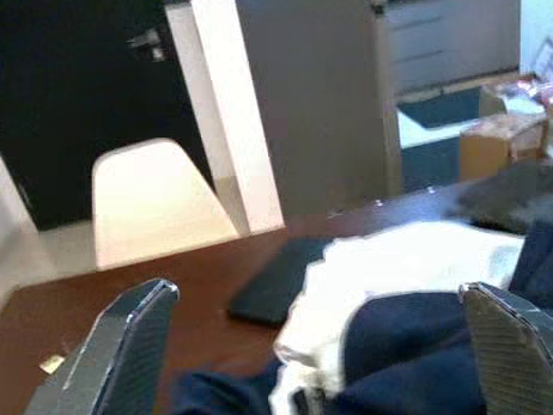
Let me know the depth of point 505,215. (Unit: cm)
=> 53.3cm.
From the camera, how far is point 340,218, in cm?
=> 67.2cm.
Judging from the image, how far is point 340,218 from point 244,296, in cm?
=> 21.6cm.
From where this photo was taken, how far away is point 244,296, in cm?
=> 51.2cm.
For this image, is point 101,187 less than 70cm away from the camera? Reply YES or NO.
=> NO.
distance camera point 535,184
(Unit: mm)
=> 583mm.
